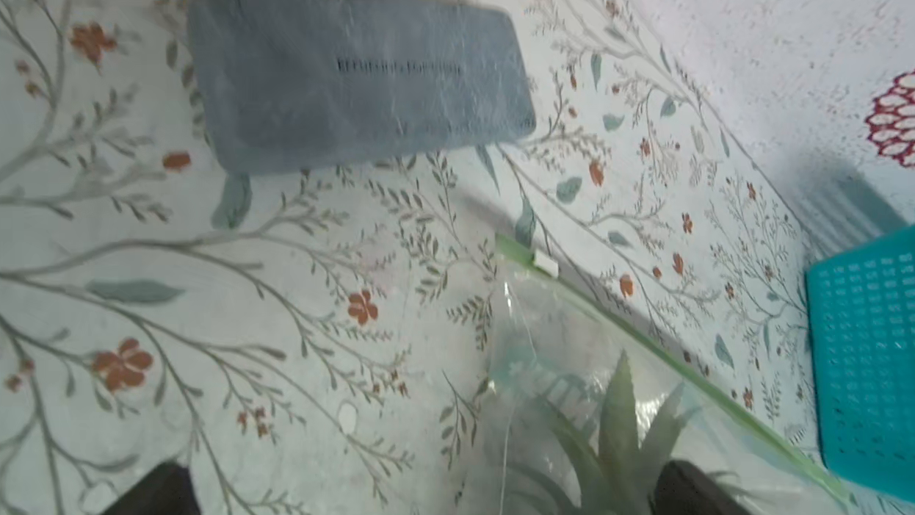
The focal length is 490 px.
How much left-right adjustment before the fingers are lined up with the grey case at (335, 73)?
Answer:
Left: 1.6 inches
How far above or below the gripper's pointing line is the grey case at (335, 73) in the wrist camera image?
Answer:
Up: 1.7 inches
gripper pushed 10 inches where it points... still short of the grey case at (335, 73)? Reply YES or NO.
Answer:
NO
